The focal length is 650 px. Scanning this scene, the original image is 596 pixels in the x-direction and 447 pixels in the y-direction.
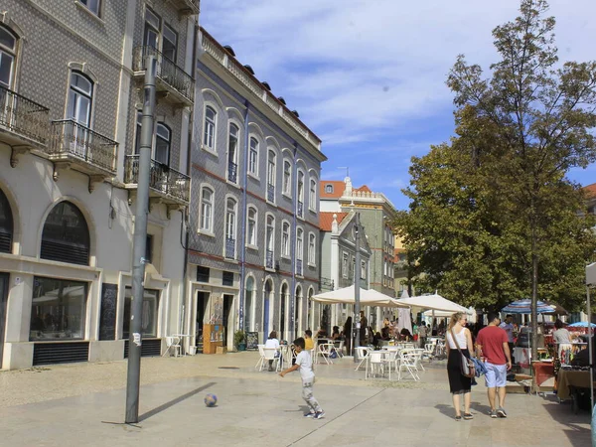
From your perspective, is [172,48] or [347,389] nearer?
[347,389]

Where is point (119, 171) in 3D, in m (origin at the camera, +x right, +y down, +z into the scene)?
(-5.49, -1.61, 19.94)

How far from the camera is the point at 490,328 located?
11.0m

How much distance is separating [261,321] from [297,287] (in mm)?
5728

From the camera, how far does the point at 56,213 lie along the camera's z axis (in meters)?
17.4

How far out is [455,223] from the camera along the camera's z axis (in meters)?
28.7

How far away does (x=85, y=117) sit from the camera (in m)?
18.6

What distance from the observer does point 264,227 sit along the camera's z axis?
32.0 m

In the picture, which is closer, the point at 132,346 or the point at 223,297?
the point at 132,346

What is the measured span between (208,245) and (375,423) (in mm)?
17231

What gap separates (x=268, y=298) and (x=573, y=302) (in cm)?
1556

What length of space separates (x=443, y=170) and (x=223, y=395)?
20508mm

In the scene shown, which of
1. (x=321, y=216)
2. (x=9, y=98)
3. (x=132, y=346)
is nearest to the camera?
(x=132, y=346)

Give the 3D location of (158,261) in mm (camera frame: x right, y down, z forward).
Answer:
(-4861, 1332, 22547)

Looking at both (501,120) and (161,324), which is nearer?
(501,120)

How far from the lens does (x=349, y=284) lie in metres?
48.5

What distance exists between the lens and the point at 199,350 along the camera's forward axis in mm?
24859

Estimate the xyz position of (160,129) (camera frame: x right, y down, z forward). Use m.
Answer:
(-4.80, -3.28, 22.59)

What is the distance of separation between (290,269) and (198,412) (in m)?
25.5

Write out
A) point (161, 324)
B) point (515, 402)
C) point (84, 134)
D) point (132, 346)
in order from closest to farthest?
1. point (132, 346)
2. point (515, 402)
3. point (84, 134)
4. point (161, 324)

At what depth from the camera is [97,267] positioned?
61.9 ft

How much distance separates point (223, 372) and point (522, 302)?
40.5 ft

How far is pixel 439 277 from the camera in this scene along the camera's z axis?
31031 mm
